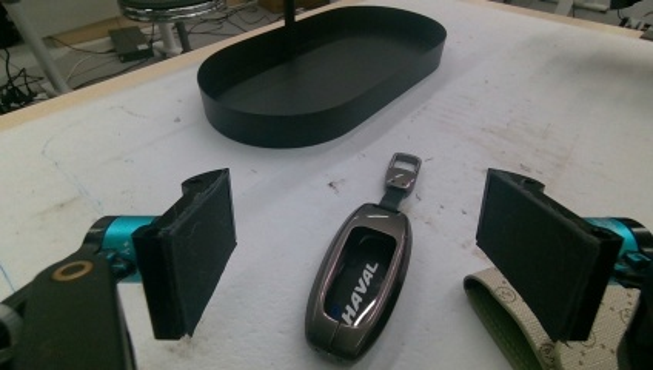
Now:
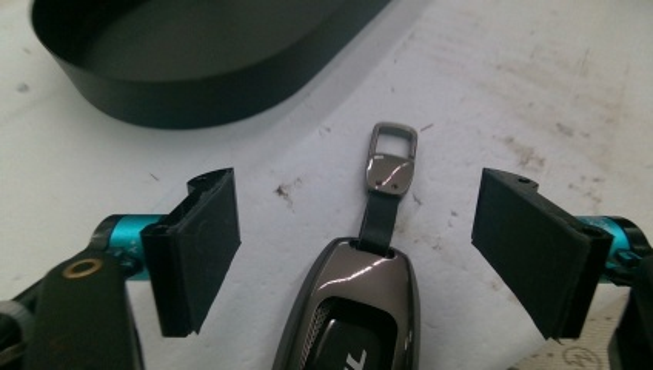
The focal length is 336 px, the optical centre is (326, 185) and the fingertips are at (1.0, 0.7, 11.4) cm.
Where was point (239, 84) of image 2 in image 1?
[312, 122]
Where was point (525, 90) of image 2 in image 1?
[500, 143]
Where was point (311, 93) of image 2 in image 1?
[354, 135]
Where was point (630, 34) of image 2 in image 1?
[582, 116]
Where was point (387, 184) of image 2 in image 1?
[398, 183]
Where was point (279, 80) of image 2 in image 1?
[335, 124]
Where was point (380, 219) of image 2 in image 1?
[392, 198]
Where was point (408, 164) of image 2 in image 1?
[413, 175]
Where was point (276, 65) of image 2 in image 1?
[335, 114]
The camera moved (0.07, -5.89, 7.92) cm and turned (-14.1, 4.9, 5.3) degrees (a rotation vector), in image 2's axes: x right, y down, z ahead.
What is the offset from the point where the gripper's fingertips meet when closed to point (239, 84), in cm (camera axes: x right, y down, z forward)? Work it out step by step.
Same point in image 1: (312, 122)
Lens distortion: small
Corrected for the turn = (312, 122) rotated by (14.1, -4.9, -5.3) degrees = (270, 33)
Disparity in y = 33 − 84 = -51 px
Pixels from centre = 33 − 185 = -152 px
Depth = (focal length × move down − pixels from centre × move ahead) ÷ disparity = (336 × (-5.89) − (-152) × 7.92) ÷ (-51) = (-1979.04 − (-1203.84)) ÷ (-51) = -775.2 ÷ (-51) = 15.2 cm
Right of the camera = (x − centre x) × depth ÷ focal length = (239 − 326) × 15.2 ÷ 336 = -3.9 cm
Down from the camera = (y − centre y) × depth ÷ focal length = (84 − 185) × 15.2 ÷ 336 = -4.6 cm
Offset = (right, down, depth) − fingertips = (-3.9, -4.6, 15.2) − (1.0, 0.7, 11.4) = (-4.9, -5.3, 3.8) cm
Between the fingers? no
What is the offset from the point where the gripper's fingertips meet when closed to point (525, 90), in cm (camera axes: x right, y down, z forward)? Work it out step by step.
Same point in image 1: (500, 143)
Lens distortion: small
Corrected for the turn = (500, 143) rotated by (14.1, -4.9, -5.3) degrees = (467, 43)
Disparity in x = 467 − 525 = -58 px
Pixels from centre = 467 − 326 = 141 px
Depth = (focal length × move right − pixels from centre × move ahead) ÷ disparity = (336 × 0.07 − 141 × 7.92) ÷ (-58) = (23.52 − 1116.72) ÷ (-58) = -1093.2 ÷ (-58) = 18.8 cm
Right of the camera = (x − centre x) × depth ÷ focal length = (525 − 326) × 18.8 ÷ 336 = 11.1 cm
Down from the camera = (y − centre y) × depth ÷ focal length = (90 − 185) × 18.8 ÷ 336 = -5.3 cm
Offset = (right, down, depth) − fingertips = (11.1, -5.3, 18.8) − (1.0, 0.7, 11.4) = (10.1, -6.0, 7.4) cm
Between the fingers? no
